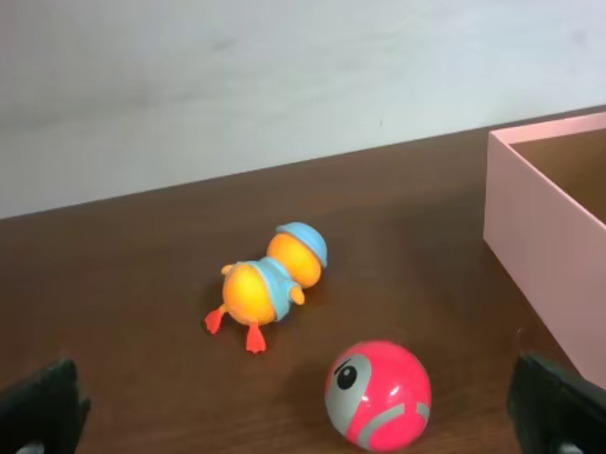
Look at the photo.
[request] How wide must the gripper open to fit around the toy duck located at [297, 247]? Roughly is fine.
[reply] Approx. 0.05 m.
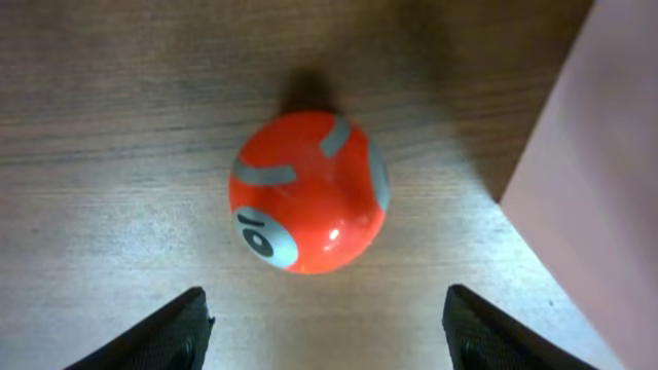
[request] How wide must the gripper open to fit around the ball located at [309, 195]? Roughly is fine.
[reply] Approx. 0.06 m.
